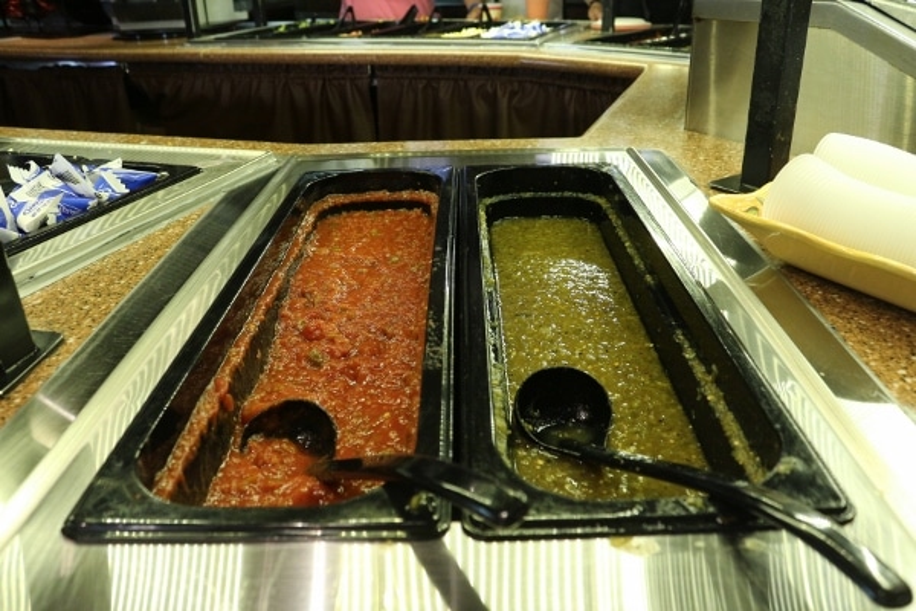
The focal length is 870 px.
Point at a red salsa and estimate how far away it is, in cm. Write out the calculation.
Position in the image: (342, 350)
Edges: (275, 503), (409, 191)
Apparent size = sqrt((409 - 275)^2 + (503 - 191)^2) = 340 px
Real size: about 26.3 cm
Distance = focal length * real size / apparent size = 870 * 26.3 / 340 = 67.3 cm
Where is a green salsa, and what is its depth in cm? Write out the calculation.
Position in the image: (590, 339)
Edges: (525, 217), (645, 495)
Apparent size = sqrt((645 - 525)^2 + (495 - 217)^2) = 303 px
Real size: about 23.9 cm
Distance = focal length * real size / apparent size = 870 * 23.9 / 303 = 68.6 cm
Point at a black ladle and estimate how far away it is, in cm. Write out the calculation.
Position in the image: (388, 466)
Edges: (254, 417), (525, 512)
Apparent size = sqrt((525 - 254)^2 + (512 - 417)^2) = 287 px
Real size: about 14.2 cm
Distance = focal length * real size / apparent size = 870 * 14.2 / 287 = 43.0 cm
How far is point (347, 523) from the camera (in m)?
0.440
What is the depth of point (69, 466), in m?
0.479
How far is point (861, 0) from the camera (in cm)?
84.7
